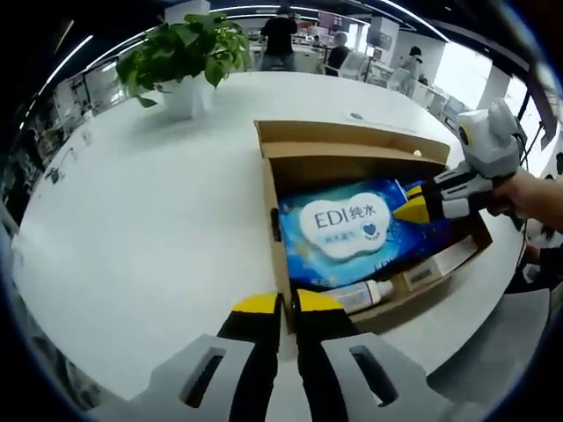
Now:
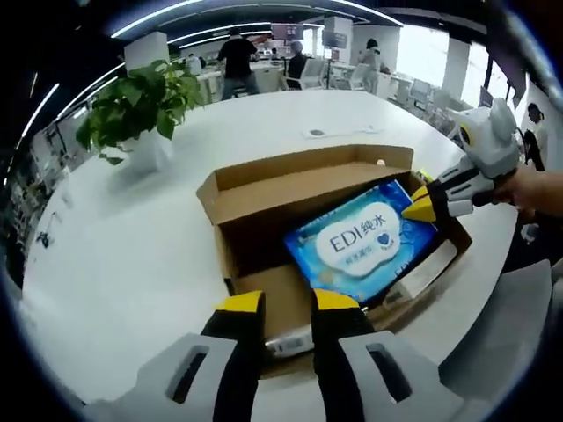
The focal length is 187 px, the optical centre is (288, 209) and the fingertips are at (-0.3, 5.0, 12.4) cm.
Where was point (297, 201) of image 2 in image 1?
[343, 157]
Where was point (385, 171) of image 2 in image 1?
[422, 159]
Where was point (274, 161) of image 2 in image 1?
[319, 126]
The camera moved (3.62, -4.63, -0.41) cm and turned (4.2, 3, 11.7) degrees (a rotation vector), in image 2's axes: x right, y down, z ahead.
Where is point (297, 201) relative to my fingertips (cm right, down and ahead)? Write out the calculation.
Same point in image 1: (343, 157)
Lens distortion: too large to triangulate
Depth by eye ≈ 20.4 cm
Right of the camera = (x − centre x) × depth / focal length = (297 − 288) × 20.4 / 187 = 1.0 cm
Down from the camera = (y − centre y) × depth / focal length = (201 − 209) × 20.4 / 187 = -0.9 cm
Offset = (right, down, depth) − fingertips = (1.0, -0.9, 20.4) − (-0.3, 5.0, 12.4) = (1.3, -5.9, 8.0) cm
If I closed now, would that point be between the fingertips? no
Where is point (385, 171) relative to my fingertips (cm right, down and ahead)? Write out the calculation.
Same point in image 1: (422, 159)
Lens distortion: too large to triangulate
Depth by eye ≈ 25.6 cm
Right of the camera ≈ 15.0 cm
Down from the camera ≈ -5.9 cm
Offset = (right, down, depth) − fingertips = (15.0, -5.9, 25.6) − (-0.3, 5.0, 12.4) = (15.3, -10.9, 13.2) cm
If I closed now, would that point be between the fingertips? no
